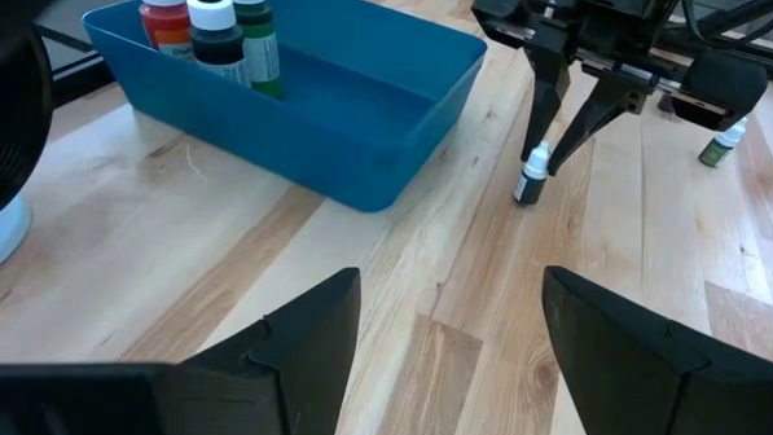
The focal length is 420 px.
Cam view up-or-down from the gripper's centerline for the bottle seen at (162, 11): up
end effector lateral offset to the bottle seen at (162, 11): left by 18.3 cm
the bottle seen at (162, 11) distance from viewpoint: 28.1 cm
